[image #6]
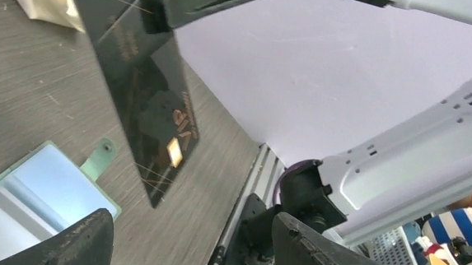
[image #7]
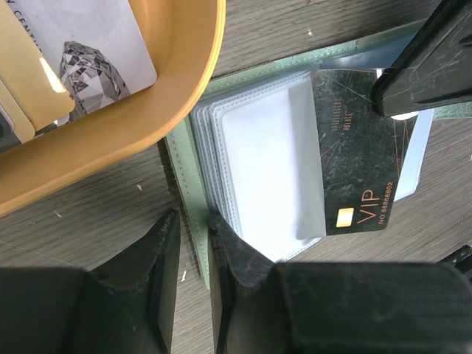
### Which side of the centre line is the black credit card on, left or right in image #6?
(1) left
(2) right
1

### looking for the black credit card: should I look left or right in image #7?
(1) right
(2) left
1

